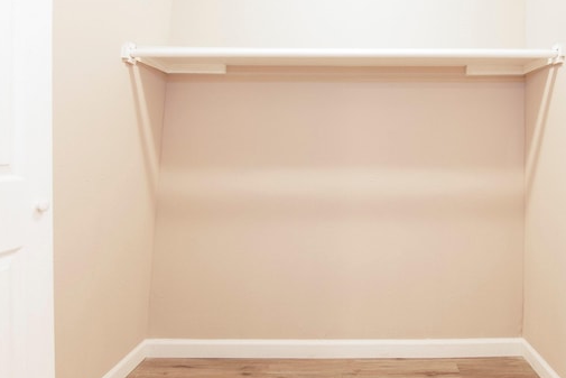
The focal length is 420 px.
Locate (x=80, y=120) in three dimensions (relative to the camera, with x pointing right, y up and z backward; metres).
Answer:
(-0.73, 0.25, -1.54)

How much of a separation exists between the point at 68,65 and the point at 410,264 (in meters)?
1.74

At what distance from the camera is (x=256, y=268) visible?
7.15 feet

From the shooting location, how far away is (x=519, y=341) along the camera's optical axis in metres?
2.09

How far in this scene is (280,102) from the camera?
2188mm

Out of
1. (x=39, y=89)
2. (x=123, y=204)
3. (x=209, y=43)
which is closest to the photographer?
(x=39, y=89)

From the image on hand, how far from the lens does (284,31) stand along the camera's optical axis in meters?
2.19

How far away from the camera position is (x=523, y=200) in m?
2.11

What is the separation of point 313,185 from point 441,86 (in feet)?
2.73

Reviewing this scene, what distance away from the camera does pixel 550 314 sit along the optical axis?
1.84 meters

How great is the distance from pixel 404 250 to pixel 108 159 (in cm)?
146

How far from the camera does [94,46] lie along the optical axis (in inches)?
63.4

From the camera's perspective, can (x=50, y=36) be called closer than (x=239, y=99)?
Yes

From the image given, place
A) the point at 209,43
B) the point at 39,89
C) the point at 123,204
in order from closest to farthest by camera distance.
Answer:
1. the point at 39,89
2. the point at 123,204
3. the point at 209,43

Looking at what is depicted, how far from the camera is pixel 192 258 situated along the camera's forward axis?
2188 mm

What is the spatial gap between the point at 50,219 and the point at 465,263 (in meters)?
1.86

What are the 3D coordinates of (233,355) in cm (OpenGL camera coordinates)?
(-25, -85, -215)

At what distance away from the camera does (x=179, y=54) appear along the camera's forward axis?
1823mm

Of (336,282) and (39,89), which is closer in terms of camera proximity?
(39,89)

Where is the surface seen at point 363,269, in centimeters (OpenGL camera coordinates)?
(42, -42, -215)

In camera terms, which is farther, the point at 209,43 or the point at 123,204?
the point at 209,43

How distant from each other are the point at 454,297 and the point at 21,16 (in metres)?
2.10

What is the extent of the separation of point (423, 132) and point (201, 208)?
1.21m
